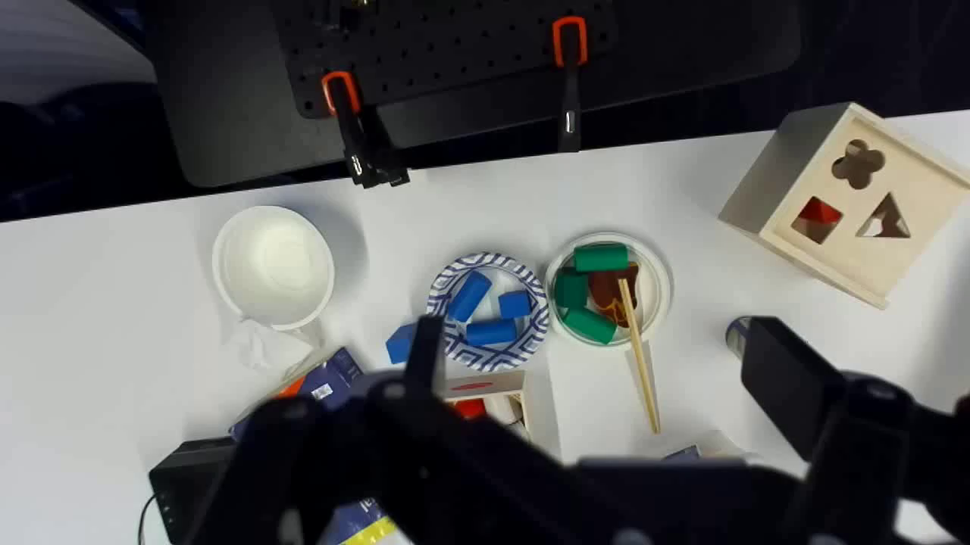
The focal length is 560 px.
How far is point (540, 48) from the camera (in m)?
0.50
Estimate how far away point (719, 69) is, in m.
0.50
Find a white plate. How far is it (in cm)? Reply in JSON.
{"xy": [662, 291], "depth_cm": 68.4}
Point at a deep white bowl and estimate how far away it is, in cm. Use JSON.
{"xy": [234, 265], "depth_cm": 66.5}
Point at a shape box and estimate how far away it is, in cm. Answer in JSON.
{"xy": [849, 203], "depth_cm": 53.0}
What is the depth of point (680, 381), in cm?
71.7
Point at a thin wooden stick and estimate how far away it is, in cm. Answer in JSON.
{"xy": [643, 370], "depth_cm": 70.4}
